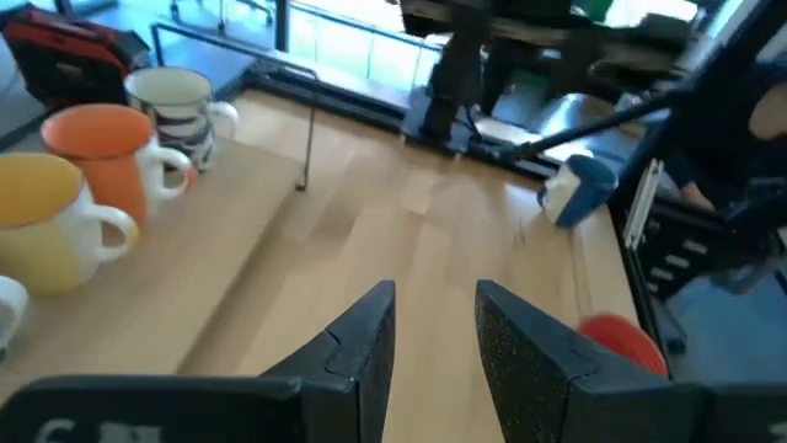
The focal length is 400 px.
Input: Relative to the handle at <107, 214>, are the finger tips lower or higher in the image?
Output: Lower
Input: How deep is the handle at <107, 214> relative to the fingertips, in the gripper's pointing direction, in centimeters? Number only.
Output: 21.0
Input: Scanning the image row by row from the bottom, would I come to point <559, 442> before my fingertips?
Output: Yes
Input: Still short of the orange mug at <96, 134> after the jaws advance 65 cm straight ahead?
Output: No
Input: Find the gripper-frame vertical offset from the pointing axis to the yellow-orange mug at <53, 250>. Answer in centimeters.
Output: 6.9 down
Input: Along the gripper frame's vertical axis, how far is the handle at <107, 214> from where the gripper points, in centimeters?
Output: 4.7 down
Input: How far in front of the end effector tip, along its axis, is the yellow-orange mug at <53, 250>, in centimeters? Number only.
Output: 18.7
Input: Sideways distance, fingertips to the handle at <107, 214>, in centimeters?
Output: 24.9 left
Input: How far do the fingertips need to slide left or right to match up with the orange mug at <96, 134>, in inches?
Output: 11.8 left
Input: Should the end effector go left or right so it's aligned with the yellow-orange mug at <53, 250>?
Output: left
